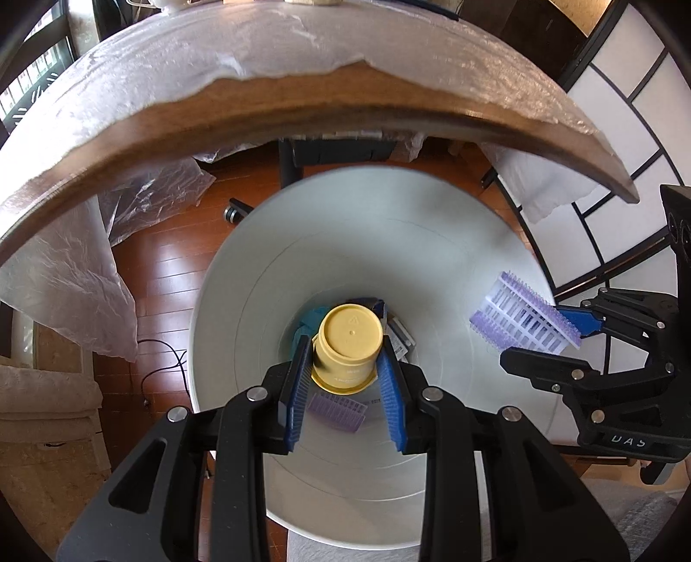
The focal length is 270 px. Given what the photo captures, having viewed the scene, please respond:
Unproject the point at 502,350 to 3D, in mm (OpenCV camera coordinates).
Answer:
(94, 40, 132)

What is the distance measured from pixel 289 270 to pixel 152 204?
1.636ft

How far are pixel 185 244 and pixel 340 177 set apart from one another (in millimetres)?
958

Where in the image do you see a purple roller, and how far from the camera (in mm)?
(337, 411), 306 mm

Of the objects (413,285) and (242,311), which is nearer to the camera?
(242,311)

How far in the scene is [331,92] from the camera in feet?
0.233

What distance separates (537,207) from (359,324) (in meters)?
0.455

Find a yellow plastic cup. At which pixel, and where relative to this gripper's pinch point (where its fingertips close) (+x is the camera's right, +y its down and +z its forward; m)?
(348,346), offset (0.002, -0.011, -0.034)

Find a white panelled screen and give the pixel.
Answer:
(626, 104)

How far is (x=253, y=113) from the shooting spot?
64 mm

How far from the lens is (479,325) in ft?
0.466

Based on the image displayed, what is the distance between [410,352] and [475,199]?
9.33 inches

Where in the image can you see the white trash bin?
[432, 242]

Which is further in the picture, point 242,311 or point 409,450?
point 242,311

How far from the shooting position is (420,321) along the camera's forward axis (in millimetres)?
343

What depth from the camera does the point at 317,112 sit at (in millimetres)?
70

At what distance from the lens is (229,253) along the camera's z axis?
0.152 metres

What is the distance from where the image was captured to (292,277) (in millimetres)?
246

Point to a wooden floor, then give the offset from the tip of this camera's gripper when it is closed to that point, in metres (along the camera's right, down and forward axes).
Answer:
(164, 260), offset (-0.697, -0.123, 0.740)

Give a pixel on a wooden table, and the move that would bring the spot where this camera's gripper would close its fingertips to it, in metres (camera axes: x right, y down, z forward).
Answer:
(302, 108), offset (-0.012, -0.088, -0.063)

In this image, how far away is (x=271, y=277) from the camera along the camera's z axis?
0.216m

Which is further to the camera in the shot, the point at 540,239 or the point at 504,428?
the point at 540,239

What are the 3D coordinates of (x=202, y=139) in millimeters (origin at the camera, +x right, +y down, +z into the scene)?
(-43, -43, 64)
